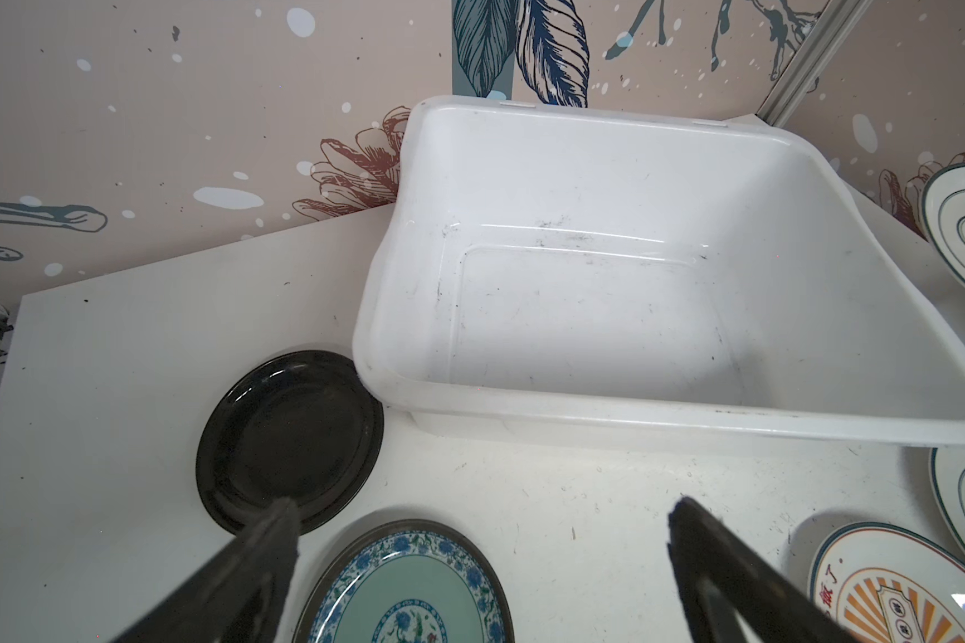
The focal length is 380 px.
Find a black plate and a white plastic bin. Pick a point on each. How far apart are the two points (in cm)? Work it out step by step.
Black plate: pixel (293, 432), depth ≈ 33.5 cm
White plastic bin: pixel (631, 277), depth ≈ 46.6 cm
Difference in the image plane ≈ 37.9 cm
Depth difference = 46.6 - 33.5 = 13.1 cm
Distance = √(difference in the image plane² + depth difference²) = √(37.9² + 13.1²) = 40.1 cm
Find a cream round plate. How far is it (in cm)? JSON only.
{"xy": [891, 585], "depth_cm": 30.9}
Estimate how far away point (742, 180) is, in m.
0.43
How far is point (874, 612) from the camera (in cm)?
29.7
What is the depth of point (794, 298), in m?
0.38
